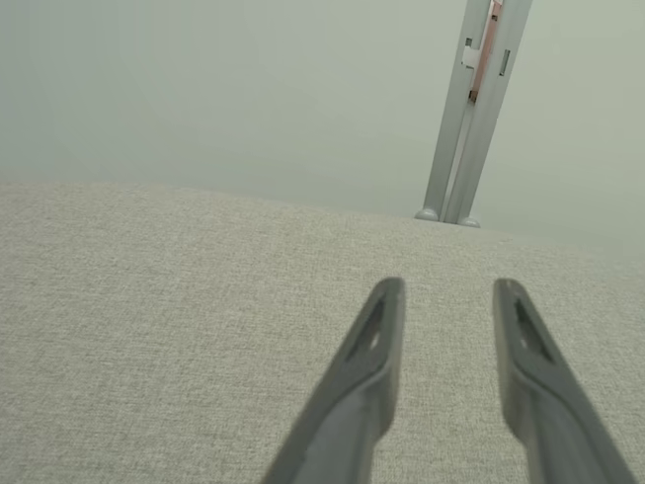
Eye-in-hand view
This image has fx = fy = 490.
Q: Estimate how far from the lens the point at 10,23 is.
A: Roughly 694 millimeters
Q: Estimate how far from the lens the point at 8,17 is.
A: Roughly 691 millimeters
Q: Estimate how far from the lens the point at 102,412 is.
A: Roughly 231 millimeters
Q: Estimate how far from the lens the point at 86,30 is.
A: Roughly 692 millimeters
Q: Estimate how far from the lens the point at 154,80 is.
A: Roughly 716 millimeters
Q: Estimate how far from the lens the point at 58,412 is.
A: Roughly 230 millimeters
